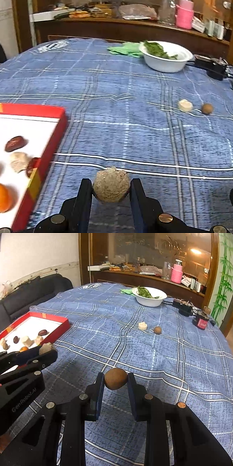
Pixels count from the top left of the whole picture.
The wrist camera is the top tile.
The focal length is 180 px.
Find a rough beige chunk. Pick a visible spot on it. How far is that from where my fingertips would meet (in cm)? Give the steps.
Where the fingertips would meet: at (106, 185), depth ≈ 13.1 cm
Rough beige chunk: at (111, 187), depth ≈ 11.3 cm
Forward = object depth - fingertip depth = 11.3 - 13.1 = -1.8 cm
Right of the fingertips ≈ 0.3 cm
Down from the fingertips ≈ -0.3 cm
Distance = √(forward² + right² + down²) = √((-1.8)² + 0.3² + (-0.3)²) = 1.8 cm
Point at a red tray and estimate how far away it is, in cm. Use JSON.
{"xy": [47, 161], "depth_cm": 20.3}
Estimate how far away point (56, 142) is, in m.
0.23
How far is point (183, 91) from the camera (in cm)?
35.6
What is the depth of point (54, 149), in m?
0.23
